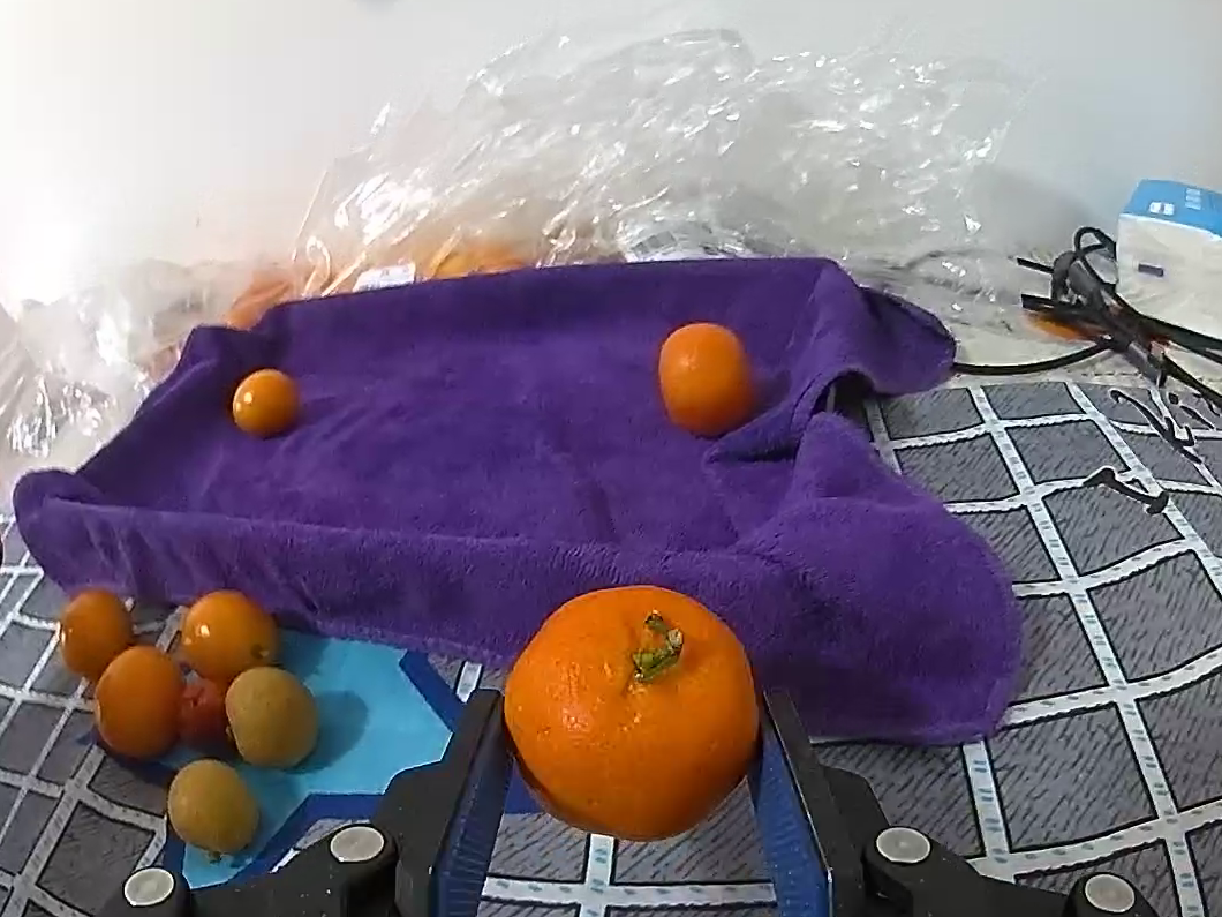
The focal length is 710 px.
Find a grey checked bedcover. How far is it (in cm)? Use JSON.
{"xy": [1136, 668], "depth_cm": 14.6}
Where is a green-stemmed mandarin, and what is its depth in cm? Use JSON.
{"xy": [634, 711], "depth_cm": 9.8}
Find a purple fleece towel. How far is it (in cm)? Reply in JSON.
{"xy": [502, 460], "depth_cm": 26.6}
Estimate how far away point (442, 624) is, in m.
0.188
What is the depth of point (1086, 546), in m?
0.179
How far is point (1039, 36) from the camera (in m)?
0.325
